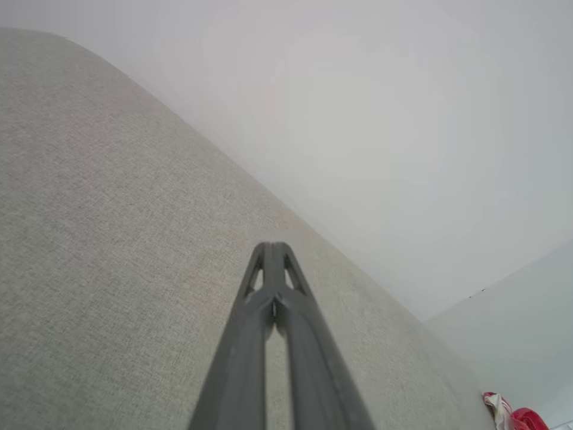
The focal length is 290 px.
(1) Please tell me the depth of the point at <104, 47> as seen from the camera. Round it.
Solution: Maybe 52cm.
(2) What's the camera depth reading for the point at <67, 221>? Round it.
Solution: Roughly 19cm from the viewpoint.
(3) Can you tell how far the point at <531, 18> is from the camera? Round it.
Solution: Somewhere near 46cm.
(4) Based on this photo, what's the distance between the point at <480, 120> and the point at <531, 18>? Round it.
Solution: Roughly 18cm in a straight line.
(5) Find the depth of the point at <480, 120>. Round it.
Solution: 57cm from the camera.
